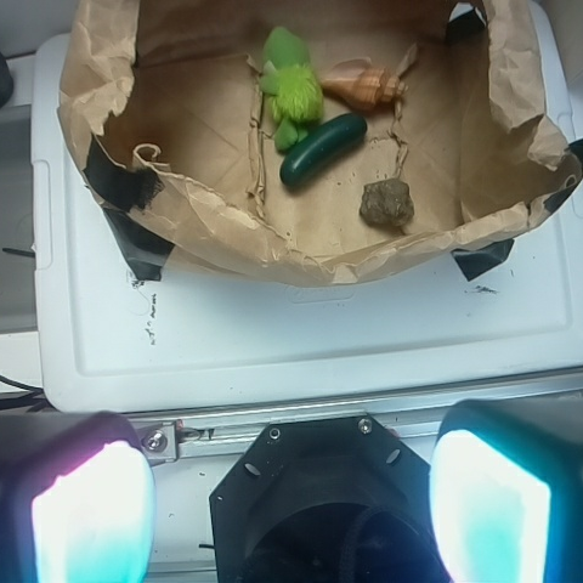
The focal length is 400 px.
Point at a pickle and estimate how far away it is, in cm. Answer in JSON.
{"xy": [321, 148], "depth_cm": 27.3}
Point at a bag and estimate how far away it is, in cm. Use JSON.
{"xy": [210, 224], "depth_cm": 16.1}
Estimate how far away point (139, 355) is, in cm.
28.1
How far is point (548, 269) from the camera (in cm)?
27.9
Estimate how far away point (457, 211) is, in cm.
28.5
